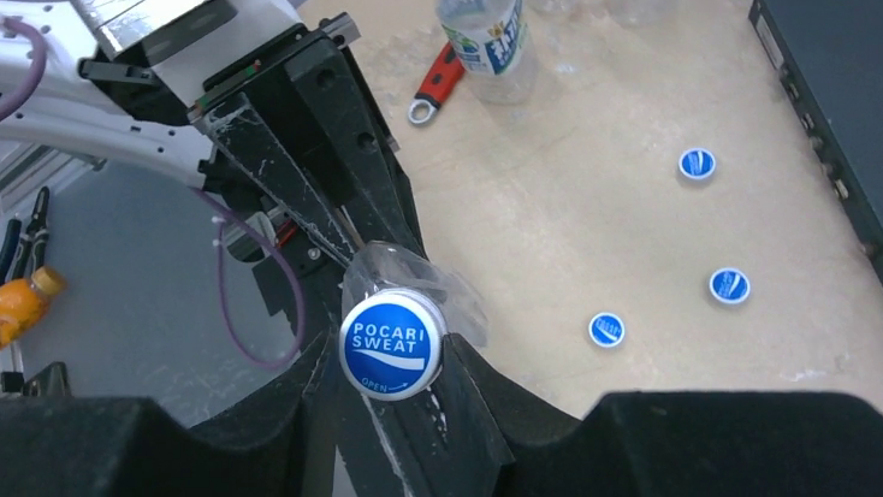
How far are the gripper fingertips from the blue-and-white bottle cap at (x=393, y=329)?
About 0.6 cm.
